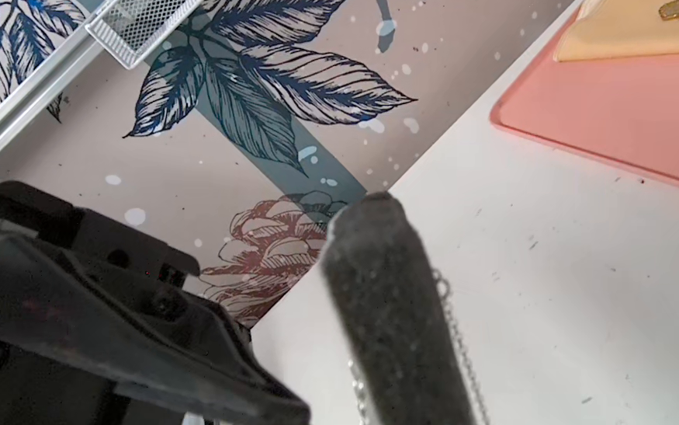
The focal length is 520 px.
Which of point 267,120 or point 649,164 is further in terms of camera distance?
point 267,120

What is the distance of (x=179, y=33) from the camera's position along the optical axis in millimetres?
674

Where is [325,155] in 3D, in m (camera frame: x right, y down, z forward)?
(-0.012, -0.075, 0.762)

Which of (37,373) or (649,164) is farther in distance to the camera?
(649,164)

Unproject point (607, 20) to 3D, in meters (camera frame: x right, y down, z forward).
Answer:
(0.317, -0.210, 0.577)

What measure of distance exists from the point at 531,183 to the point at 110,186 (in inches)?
20.33

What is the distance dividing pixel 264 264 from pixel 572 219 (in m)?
0.474

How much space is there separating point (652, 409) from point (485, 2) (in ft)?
1.910

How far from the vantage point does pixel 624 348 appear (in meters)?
0.345

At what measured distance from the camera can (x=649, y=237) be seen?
384 millimetres

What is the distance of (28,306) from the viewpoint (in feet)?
0.424

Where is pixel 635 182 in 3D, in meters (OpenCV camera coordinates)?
(0.262, -0.025, 0.425)

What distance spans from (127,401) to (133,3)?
20.45 inches

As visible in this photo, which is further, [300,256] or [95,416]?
[300,256]

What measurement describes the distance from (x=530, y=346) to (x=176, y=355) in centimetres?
35.6

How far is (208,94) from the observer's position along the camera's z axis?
27.66 inches

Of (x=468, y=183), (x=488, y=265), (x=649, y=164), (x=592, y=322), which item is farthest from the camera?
(x=468, y=183)

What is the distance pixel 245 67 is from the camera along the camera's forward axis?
701mm

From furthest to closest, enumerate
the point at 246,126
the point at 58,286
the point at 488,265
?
the point at 246,126
the point at 488,265
the point at 58,286

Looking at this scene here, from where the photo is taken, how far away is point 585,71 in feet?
1.860

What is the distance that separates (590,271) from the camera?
0.405 m

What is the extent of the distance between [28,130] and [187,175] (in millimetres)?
172

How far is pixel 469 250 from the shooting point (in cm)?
53.1
